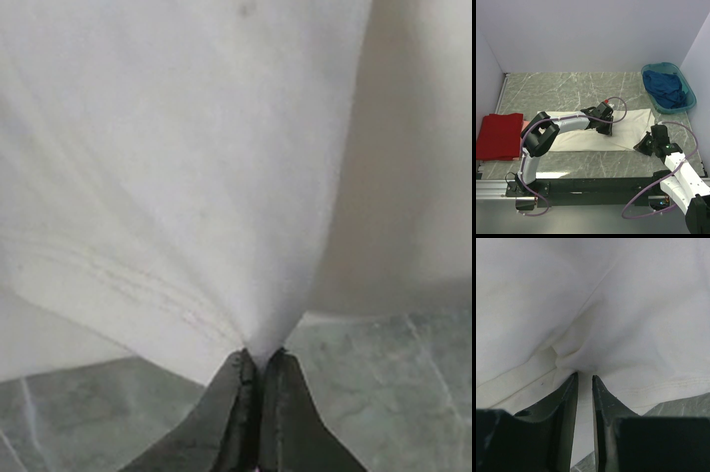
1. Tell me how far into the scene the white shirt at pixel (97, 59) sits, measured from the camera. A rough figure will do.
Approx. 7 inches
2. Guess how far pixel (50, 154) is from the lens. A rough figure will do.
Approx. 7 inches
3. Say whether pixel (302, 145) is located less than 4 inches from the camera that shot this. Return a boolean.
False
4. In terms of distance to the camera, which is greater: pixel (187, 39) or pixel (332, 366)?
Pixel (332, 366)
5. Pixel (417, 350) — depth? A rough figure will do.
Approx. 7 inches
